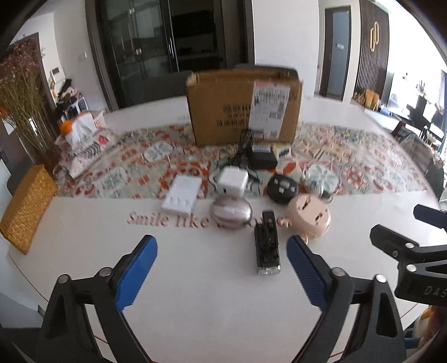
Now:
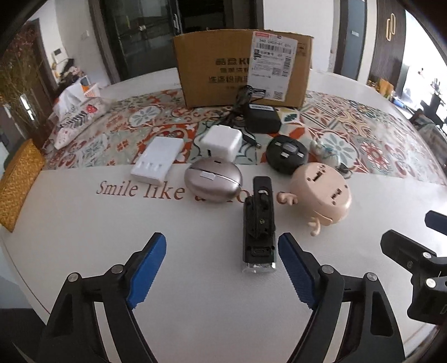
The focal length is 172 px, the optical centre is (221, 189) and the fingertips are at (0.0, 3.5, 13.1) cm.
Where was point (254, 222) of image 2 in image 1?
[265, 240]
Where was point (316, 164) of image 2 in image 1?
[304, 196]
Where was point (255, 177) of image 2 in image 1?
[263, 212]
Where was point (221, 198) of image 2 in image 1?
[237, 225]
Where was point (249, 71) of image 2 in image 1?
[250, 116]
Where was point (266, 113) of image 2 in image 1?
[266, 155]
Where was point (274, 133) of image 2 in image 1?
[271, 169]
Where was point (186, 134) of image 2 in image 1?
[201, 172]
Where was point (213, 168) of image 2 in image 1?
[231, 204]
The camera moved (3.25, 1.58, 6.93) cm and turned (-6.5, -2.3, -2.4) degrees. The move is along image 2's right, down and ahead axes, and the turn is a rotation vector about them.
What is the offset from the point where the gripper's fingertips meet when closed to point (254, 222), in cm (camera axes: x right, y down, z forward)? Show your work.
Match in image 1: (265, 240)
Lens distortion: too large to triangulate
Estimated depth ≈ 13.7 cm
Right of the camera = (x − centre x) × depth ÷ focal length = (254 − 221) × 13.7 ÷ 172 = 2.6 cm
Down from the camera = (y − centre y) × depth ÷ focal length = (222 − 189) × 13.7 ÷ 172 = 2.6 cm
From the fingertips = (right, down, depth) − fingertips = (2.6, 2.6, 13.7) − (0.0, 3.5, 13.1) = (2.6, -0.9, 0.6) cm
If I closed now, would that point be between the fingertips? maybe
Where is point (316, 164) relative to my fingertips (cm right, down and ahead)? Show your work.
Match in image 1: (304, 196)
Lens distortion: too large to triangulate
Estimated depth ≈ 16.0 cm
Right of the camera ≈ 10.0 cm
Down from the camera ≈ -2.6 cm
From the fingertips = (right, down, depth) − fingertips = (10.0, -2.6, 16.0) − (0.0, 3.5, 13.1) = (10.0, -6.1, 2.9) cm
If I closed now, would that point be between the fingertips? no
